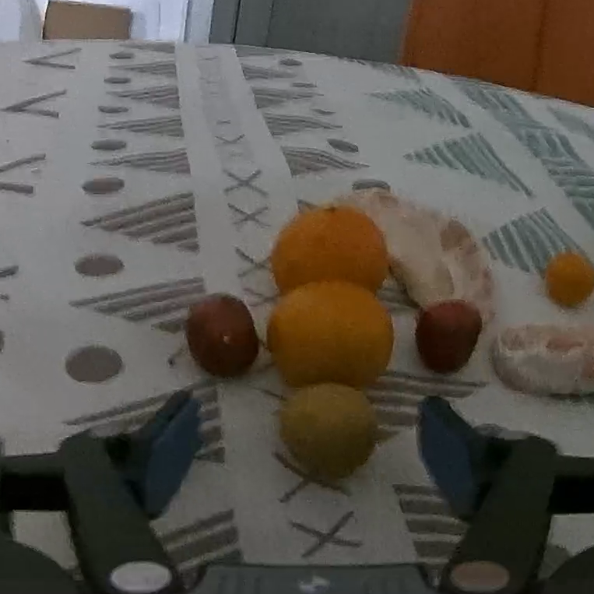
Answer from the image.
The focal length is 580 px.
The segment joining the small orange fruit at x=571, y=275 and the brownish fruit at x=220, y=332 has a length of 0.162 meters.
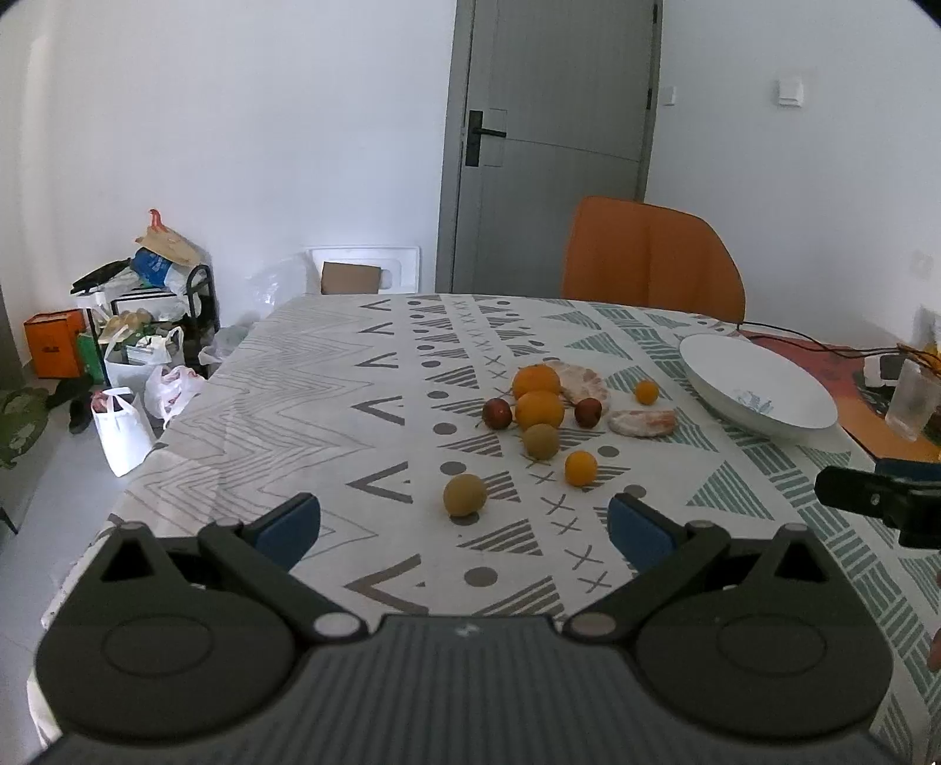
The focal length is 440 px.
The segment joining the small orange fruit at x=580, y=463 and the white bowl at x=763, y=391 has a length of 0.320 meters.
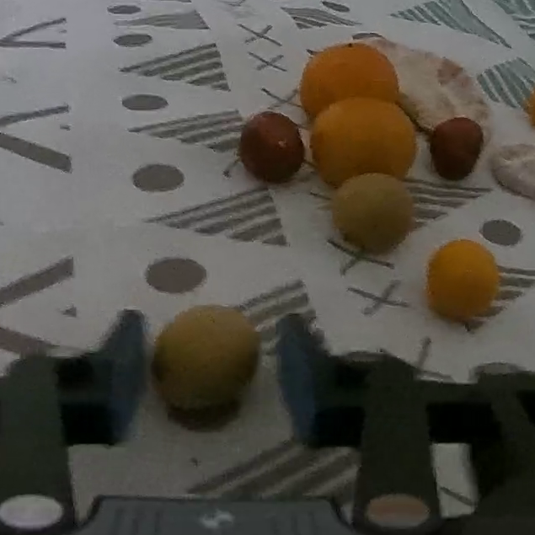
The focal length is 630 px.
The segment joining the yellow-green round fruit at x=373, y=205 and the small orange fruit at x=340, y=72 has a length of 0.071 meters.
